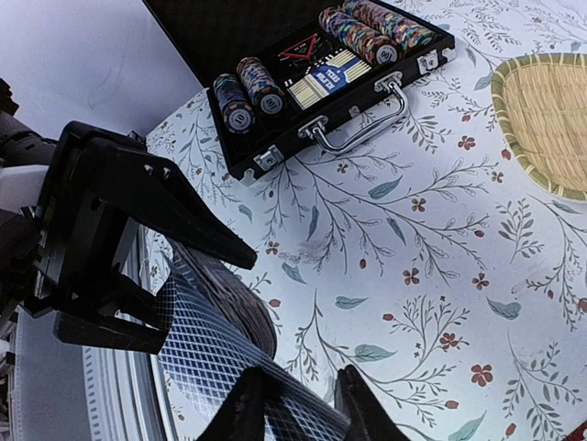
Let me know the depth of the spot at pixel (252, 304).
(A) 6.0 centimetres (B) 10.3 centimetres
(B) 10.3 centimetres

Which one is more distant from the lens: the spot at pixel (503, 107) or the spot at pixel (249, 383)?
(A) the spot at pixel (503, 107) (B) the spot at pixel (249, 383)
(A) the spot at pixel (503, 107)

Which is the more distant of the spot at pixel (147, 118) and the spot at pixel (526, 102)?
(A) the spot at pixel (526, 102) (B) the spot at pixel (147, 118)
(B) the spot at pixel (147, 118)

